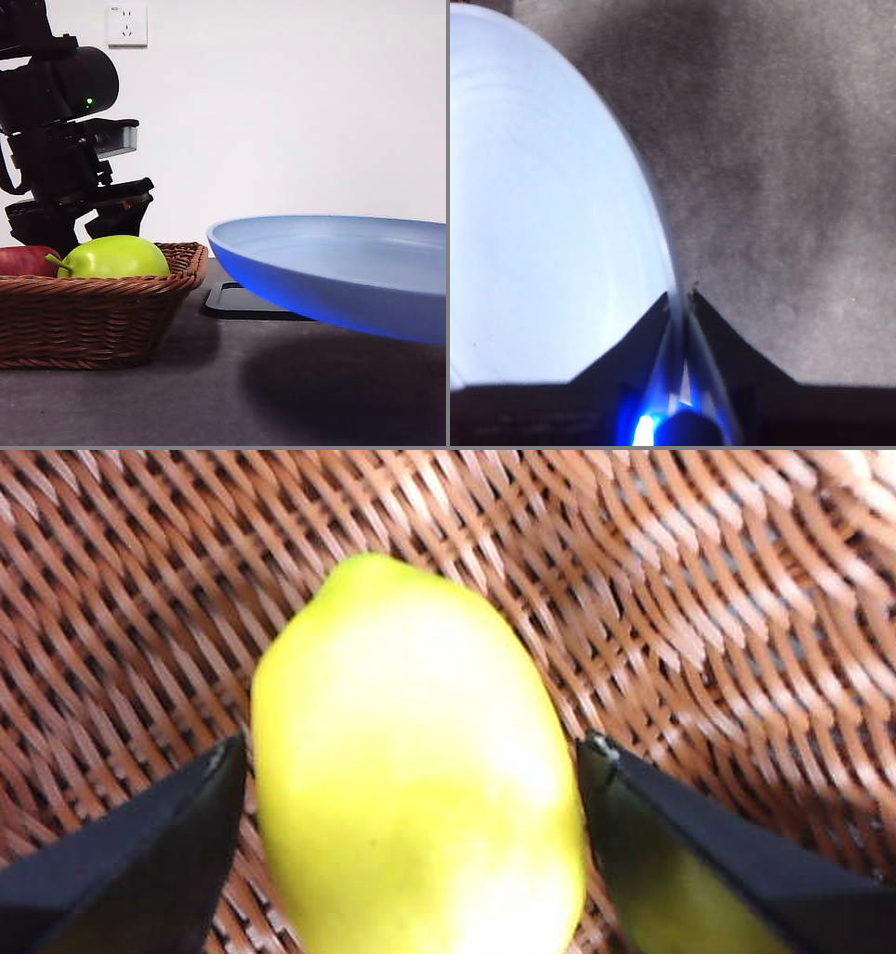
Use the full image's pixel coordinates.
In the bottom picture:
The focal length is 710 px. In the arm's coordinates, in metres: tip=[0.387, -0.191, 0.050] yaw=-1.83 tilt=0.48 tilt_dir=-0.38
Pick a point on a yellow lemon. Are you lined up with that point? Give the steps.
Yellow lemon: at (413, 849)
Spot straight below the gripper: (414, 756)
Offset right in the picture ≈ -0.002 m
Offset up in the picture ≈ -0.012 m
Picture right, in the arm's axes = (cos(yaw), sin(yaw)) = (cos(-1.83), sin(-1.83)) = (-0.256, -0.967)
Picture up, in the arm's axes = (-sin(yaw), cos(yaw)) = (0.967, -0.256)
Move = offset right × picture right + offset up × picture up = -0.002 × (-0.256, -0.967) + (-0.012) × (0.967, -0.256) = (-0.011, 0.005) m
New position = tip + move = (0.387, -0.191) + (-0.011, 0.005) = (0.376, -0.186) m
Length of the move = √((-0.011)² + 0.005²) = 0.012 m
Lined up (within 0.02 m)? 0.012 < 0.02, so yes
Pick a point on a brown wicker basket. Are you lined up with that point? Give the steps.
Brown wicker basket: at (608, 469)
Spot straight below the gripper: (414, 756)
Offset right in the picture ≈ 0.041 m
Offset up in the picture ≈ 0.059 m
Picture right, in the arm's axes = (cos(yaw), sin(yaw)) = (cos(-1.83), sin(-1.83)) = (-0.256, -0.967)
Picture up, in the arm's axes = (-sin(yaw), cos(yaw)) = (0.967, -0.256)
Move = offset right × picture right + offset up × picture up = 0.041 × (-0.256, -0.967) + 0.059 × (0.967, -0.256) = (0.047, -0.055) m
New position = tip + move = (0.387, -0.191) + (0.047, -0.055) = (0.434, -0.246) m
Length of the move = √(0.047² + (-0.055)²) = 0.072 m
Lined up (within 0.02 m)? 0.072 ≥ 0.02, so no
